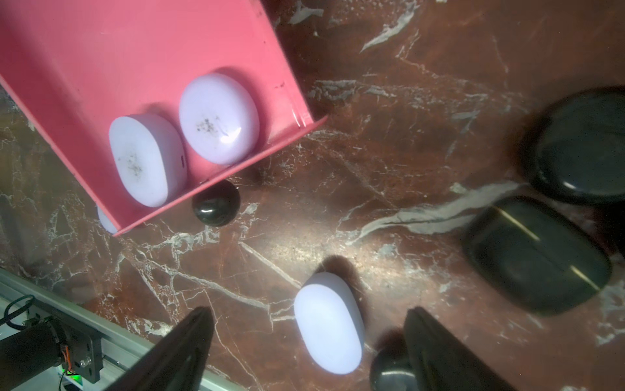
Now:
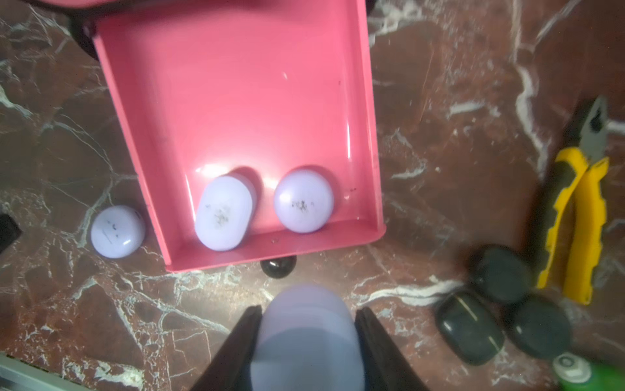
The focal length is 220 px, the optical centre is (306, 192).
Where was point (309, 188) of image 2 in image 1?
[206, 99]
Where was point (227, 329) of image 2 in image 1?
[220, 287]
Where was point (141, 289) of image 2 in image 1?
[151, 258]
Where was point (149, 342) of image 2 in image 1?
[169, 302]
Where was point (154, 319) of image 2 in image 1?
[167, 282]
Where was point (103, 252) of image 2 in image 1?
[109, 230]
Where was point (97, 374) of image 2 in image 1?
[146, 329]
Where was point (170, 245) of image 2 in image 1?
[114, 211]
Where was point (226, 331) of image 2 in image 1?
[219, 288]
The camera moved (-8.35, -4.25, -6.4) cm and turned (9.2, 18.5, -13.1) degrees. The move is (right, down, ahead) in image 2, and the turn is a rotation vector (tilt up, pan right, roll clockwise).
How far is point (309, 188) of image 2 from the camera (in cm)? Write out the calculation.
Match in image 1: (206, 99)
Lens distortion: small, but non-square pixels can throw off triangulation
Depth ≈ 17.2 cm
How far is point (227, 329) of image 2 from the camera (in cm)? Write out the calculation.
Match in image 1: (220, 287)
Lens distortion: small, but non-square pixels can throw off triangulation
Depth ≈ 22.2 cm
